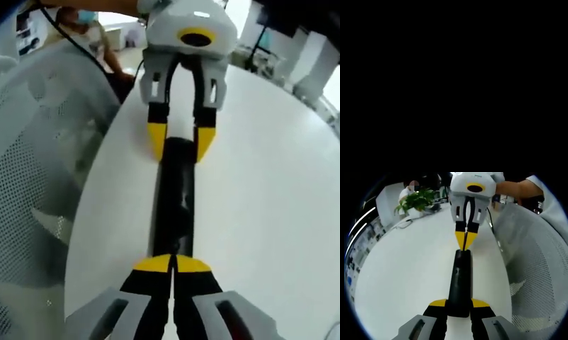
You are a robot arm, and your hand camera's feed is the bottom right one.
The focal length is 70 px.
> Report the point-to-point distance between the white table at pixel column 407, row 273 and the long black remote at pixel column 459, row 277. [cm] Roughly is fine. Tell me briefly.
The distance is about 14cm.
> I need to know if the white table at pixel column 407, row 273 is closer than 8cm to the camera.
No.
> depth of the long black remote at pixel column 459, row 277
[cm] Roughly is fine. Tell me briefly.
14cm or so.
